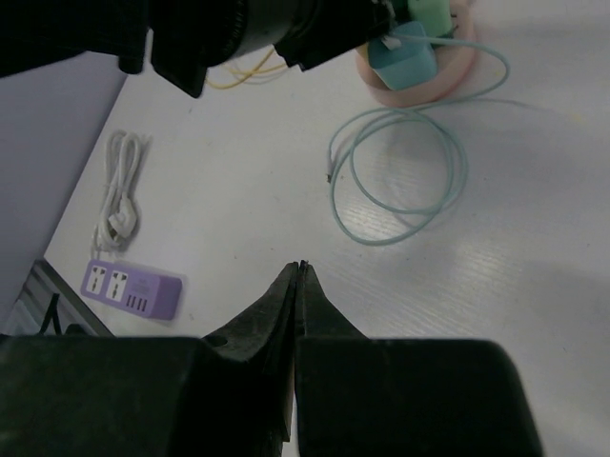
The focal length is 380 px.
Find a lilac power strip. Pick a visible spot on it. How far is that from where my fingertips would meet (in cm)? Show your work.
Where the fingertips would meet: pixel (299, 273), depth ≈ 14.9 cm
Lilac power strip: pixel (140, 292), depth ≈ 41.9 cm
Ahead = object depth − fingertip depth = 41.9 − 14.9 = 27.0 cm
Right of the fingertips ≈ -18.8 cm
Down from the fingertips ≈ 5.6 cm
Distance = √(ahead² + right² + down²) = √(27.0² + (-18.8)² + 5.6²) = 33.4 cm
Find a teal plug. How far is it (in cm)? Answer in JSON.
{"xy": [433, 13], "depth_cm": 26.1}
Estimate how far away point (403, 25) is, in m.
0.257
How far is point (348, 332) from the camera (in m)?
0.080
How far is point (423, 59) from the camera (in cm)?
26.9
